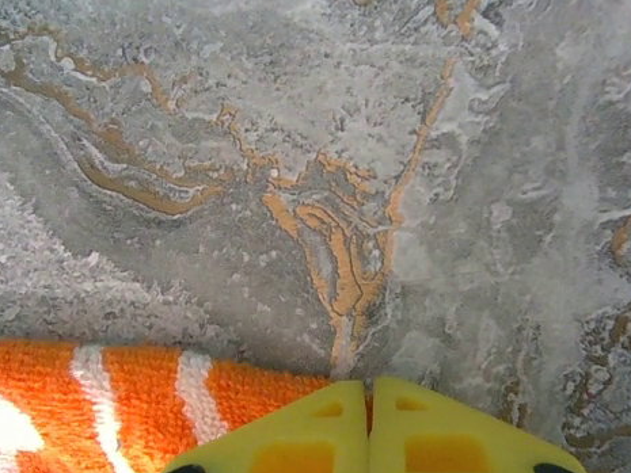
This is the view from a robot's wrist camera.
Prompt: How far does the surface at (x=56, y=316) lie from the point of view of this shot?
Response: The surface at (x=56, y=316) sits about 5.0 inches away.

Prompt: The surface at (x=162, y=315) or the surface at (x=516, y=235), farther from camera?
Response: The surface at (x=162, y=315) lies farther out.

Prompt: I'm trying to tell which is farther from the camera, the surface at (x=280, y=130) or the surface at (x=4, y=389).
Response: The surface at (x=4, y=389) is more distant.

